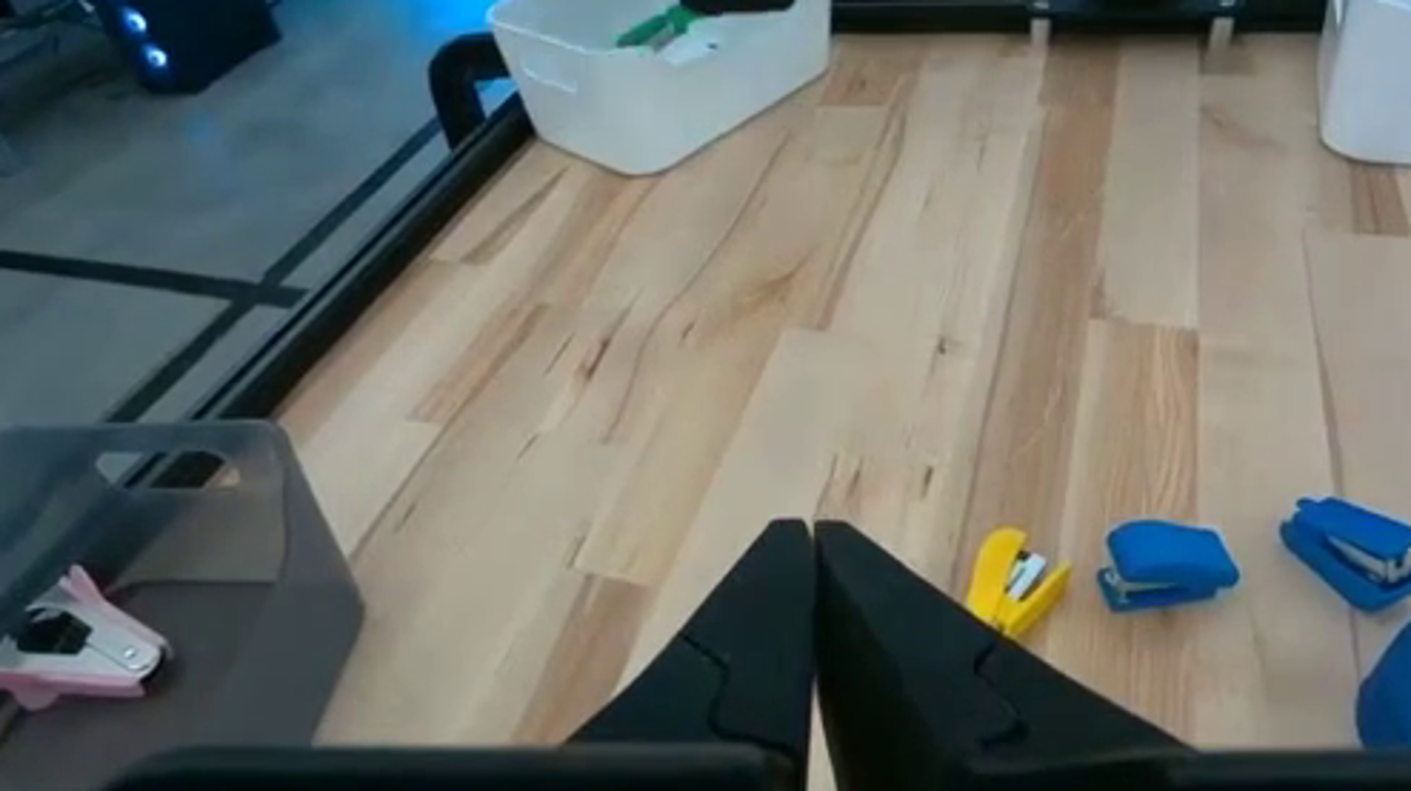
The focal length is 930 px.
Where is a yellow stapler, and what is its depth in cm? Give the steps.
Pixel: (1018, 583)
Edges: (978, 558), (1047, 609)
Size in pixels = √((1047 - 978)² + (609 - 558)²) = 86 px
Physical size ≈ 2.6 cm
Depth = focal length × physical size / size in pixels = 930 × 2.6 / 86 = 28.1 cm
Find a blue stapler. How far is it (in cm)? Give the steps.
Pixel: (1169, 558)
Edges: (1105, 569), (1227, 554)
Size in pixels = √((1227 - 1105)² + (569 - 554)²) = 123 px
Physical size ≈ 3.8 cm
Depth = focal length × physical size / size in pixels = 930 × 3.8 / 123 = 28.7 cm
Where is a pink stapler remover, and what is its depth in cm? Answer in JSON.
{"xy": [78, 649], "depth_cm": 32.5}
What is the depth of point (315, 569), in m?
0.313
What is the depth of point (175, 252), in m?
2.312
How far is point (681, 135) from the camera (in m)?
0.547
